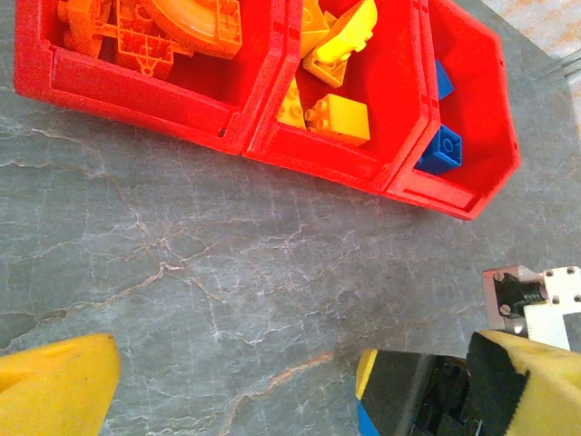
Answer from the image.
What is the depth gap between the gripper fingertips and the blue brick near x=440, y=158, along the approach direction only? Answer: Around 241 millimetres.
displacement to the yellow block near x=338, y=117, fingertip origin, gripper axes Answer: Right by 35 millimetres / up by 23 millimetres / forward by 208 millimetres.
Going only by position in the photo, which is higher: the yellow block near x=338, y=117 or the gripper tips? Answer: The yellow block near x=338, y=117.
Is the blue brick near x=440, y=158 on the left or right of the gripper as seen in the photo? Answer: Right.
